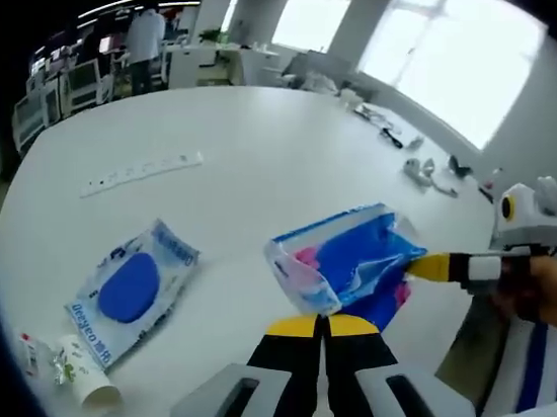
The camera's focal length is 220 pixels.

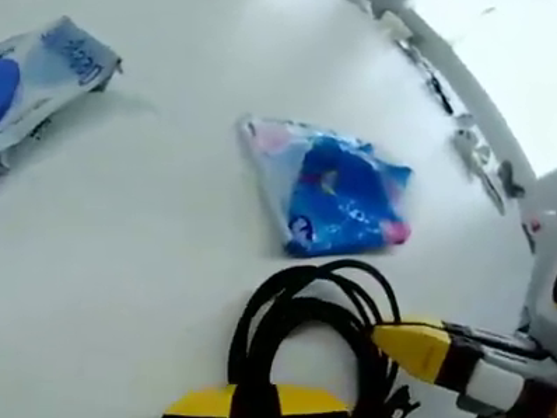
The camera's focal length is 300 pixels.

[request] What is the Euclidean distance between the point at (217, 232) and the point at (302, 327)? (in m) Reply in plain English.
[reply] The direct distance between the point at (217, 232) and the point at (302, 327) works out to 0.069 meters.
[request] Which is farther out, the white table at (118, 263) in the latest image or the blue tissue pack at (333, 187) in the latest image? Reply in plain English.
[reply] Out of the white table at (118, 263) in the latest image and the blue tissue pack at (333, 187) in the latest image, the one further from the camera is the blue tissue pack.
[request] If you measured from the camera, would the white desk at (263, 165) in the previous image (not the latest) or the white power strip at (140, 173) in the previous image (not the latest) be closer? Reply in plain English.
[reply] Out of the white desk at (263, 165) in the previous image (not the latest) and the white power strip at (140, 173) in the previous image (not the latest), closest to the camera is the white power strip.
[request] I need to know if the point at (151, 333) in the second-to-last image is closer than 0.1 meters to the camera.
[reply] no
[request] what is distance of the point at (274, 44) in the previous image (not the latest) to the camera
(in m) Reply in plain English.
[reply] The depth of the point at (274, 44) in the previous image (not the latest) is 3.127 meters.
